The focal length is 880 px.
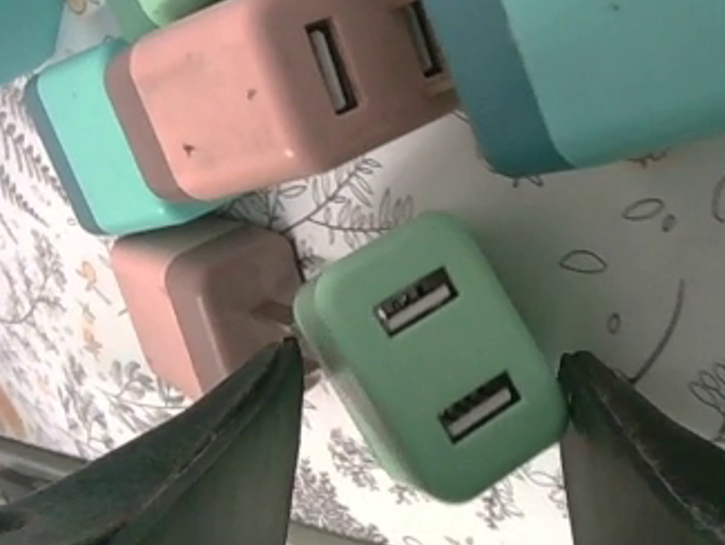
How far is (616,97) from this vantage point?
0.090 metres

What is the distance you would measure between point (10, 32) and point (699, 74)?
0.638ft

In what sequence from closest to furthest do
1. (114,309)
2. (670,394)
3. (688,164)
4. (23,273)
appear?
(688,164)
(670,394)
(114,309)
(23,273)

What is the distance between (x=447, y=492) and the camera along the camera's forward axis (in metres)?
0.132

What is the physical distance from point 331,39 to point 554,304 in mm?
60

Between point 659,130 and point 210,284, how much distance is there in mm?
122

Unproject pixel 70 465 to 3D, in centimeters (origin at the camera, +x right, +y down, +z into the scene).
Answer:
(-14.8, 9.8, 46.3)

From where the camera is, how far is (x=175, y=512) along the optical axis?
8.3 cm

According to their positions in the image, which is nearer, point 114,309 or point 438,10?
point 438,10

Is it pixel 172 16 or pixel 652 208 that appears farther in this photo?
pixel 172 16

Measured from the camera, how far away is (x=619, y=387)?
0.120 m

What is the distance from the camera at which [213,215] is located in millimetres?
214

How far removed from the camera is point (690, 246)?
123 mm

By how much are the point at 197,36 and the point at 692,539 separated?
88mm

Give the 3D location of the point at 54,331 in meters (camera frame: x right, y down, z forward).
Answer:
(-0.126, 0.024, 0.374)

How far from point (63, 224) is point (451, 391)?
21.5 centimetres

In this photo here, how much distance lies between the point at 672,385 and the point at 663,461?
1.87 inches

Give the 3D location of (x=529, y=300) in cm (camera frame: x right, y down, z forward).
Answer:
(3.0, 0.5, 15.3)

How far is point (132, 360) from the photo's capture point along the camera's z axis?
1.044ft

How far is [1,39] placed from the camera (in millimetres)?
228

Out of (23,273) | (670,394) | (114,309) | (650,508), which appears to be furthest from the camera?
(23,273)

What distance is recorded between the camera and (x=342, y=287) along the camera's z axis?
5.20 inches

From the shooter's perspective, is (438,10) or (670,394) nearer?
(438,10)
